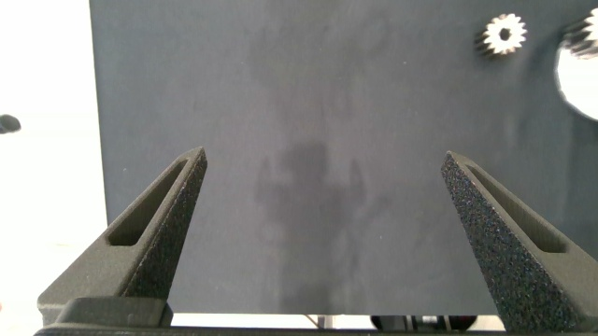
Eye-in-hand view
How much is the width of the partly cropped small gear at (501,38)?
In reality, the partly cropped small gear at (501,38) is 4.3 centimeters wide.
